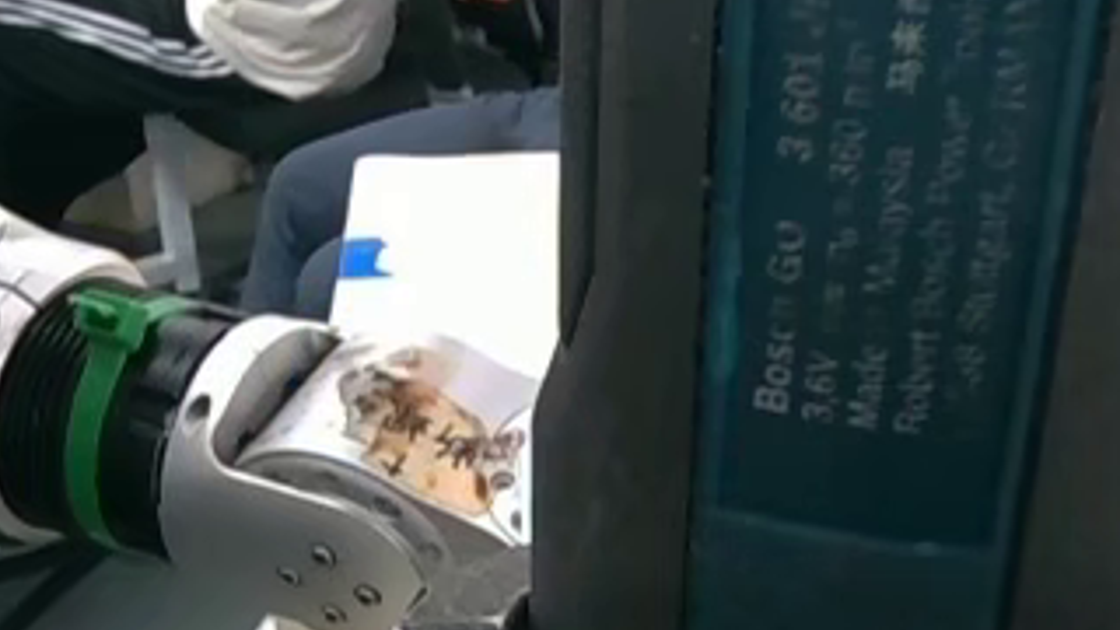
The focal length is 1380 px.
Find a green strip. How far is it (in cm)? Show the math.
Location: (120, 323)
Endpoints: (68, 501), (134, 294)
Apparent size = sqrt((134 - 68)^2 + (501 - 294)^2) = 217 px
Physical size ≈ 4.4 cm
Depth = focal length * physical size / apparent size = 1380 * 4.4 / 217 = 28.0 cm
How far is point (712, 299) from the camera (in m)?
0.061
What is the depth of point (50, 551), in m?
0.310
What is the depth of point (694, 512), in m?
0.064
